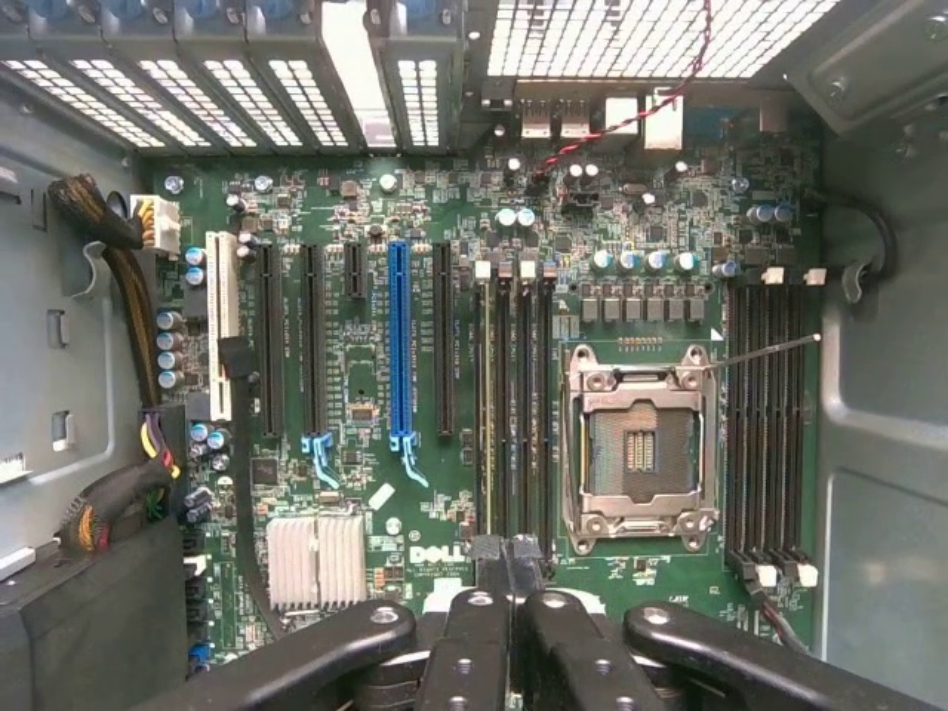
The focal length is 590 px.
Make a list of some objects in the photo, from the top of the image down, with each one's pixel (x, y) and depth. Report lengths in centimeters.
black cable bundle: [79, 199]; 20.5 cm
black memory slot: [442, 252]; 27.3 cm
black expansion slot: [354, 254]; 27.2 cm
white expansion slot: [221, 261]; 26.1 cm
black flat cable: [885, 265]; 24.7 cm
black memory slot: [313, 289]; 26.9 cm
black memory slot: [268, 292]; 26.8 cm
green motherboard: [418, 328]; 28.0 cm
black flat cable: [236, 354]; 25.8 cm
black memory slot: [796, 359]; 28.5 cm
blue expansion slot: [403, 439]; 26.9 cm
silver CPU socket: [639, 443]; 28.5 cm
black memory slot: [775, 479]; 28.7 cm
black memory slot: [736, 482]; 28.7 cm
black memory slot: [502, 489]; 28.3 cm
black memory slot: [526, 492]; 28.3 cm
black cable bundle: [86, 526]; 20.8 cm

